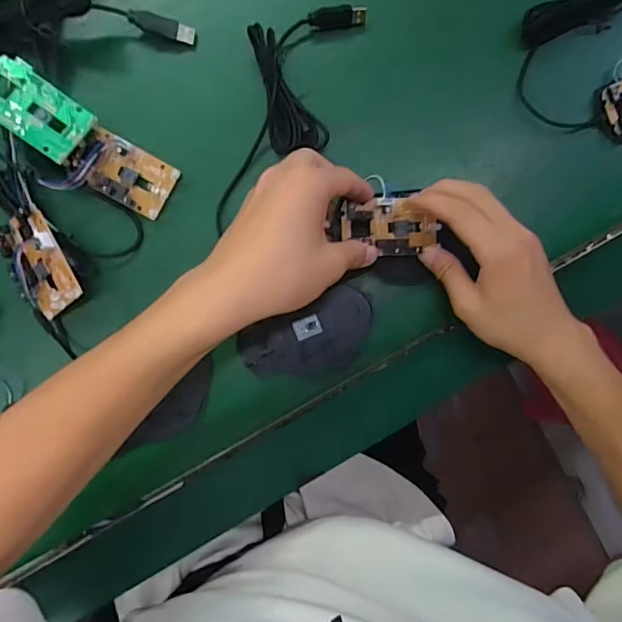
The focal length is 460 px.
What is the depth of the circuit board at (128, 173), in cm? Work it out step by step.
Opposite edges: (92, 133), (178, 181)
Physical size ≈ 7.6 cm
Size in the image = sqrt((178 - 92)^2 + (181 - 133)^2) = 98 px
Depth = focal length * physical size / size in the image = 460 * 7.6 / 98 = 35.7 cm
